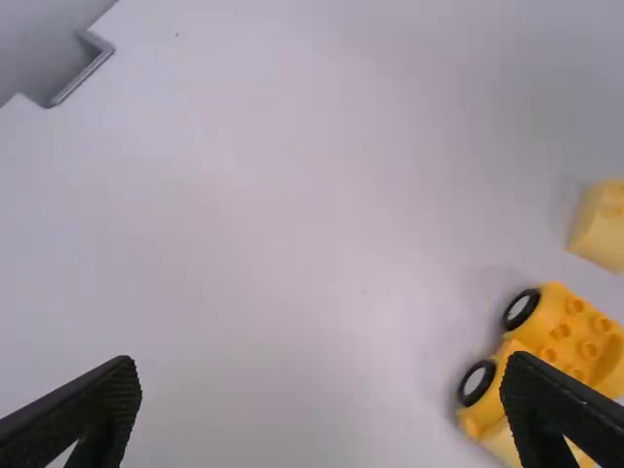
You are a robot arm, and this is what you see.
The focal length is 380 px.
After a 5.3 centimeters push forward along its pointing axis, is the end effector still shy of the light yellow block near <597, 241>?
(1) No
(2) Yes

2

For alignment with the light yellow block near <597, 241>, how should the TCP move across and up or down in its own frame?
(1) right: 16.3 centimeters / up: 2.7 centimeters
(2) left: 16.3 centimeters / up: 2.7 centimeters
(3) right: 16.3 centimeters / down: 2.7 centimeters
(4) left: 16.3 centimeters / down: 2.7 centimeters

3

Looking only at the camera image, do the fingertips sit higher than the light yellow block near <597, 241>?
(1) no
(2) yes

1

